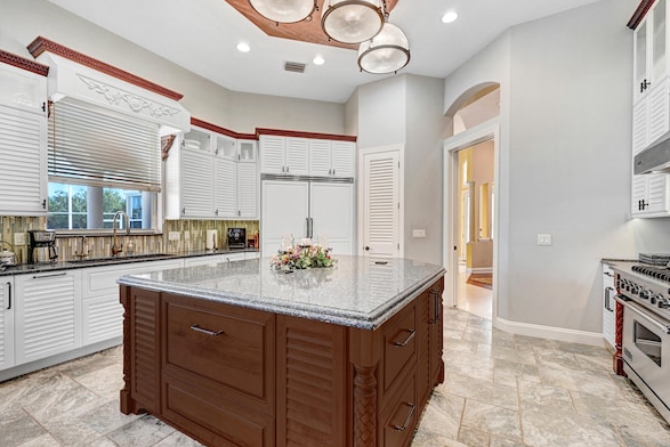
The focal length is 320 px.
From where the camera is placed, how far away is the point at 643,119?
2872 mm

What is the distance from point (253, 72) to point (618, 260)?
489 centimetres

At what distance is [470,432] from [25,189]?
12.6ft

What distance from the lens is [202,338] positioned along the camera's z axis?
5.20 feet

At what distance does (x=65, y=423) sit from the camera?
1895 millimetres

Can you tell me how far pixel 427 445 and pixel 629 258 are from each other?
2.84 meters

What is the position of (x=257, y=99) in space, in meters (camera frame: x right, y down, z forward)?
(-1.30, -2.06, 5.35)

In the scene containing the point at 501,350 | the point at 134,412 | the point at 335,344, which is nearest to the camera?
the point at 335,344

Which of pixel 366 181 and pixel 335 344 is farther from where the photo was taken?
pixel 366 181

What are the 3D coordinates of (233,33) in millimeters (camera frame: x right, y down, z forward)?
(-1173, -2185, 3707)

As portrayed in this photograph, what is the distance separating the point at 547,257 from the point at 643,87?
1.73 metres

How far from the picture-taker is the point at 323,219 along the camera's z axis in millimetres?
4977

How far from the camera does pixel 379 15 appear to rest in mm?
2042

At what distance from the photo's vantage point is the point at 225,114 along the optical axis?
5146 millimetres

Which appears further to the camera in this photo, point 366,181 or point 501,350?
point 366,181

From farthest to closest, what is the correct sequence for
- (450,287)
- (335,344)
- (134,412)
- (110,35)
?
1. (450,287)
2. (110,35)
3. (134,412)
4. (335,344)

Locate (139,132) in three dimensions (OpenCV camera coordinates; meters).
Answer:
(-2.24, -1.04, 3.66)

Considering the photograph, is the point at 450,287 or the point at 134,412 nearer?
the point at 134,412

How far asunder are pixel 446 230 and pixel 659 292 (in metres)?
2.80

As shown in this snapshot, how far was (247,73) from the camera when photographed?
466 cm

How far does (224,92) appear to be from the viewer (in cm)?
512

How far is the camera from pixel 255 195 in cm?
487

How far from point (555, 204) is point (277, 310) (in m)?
3.36
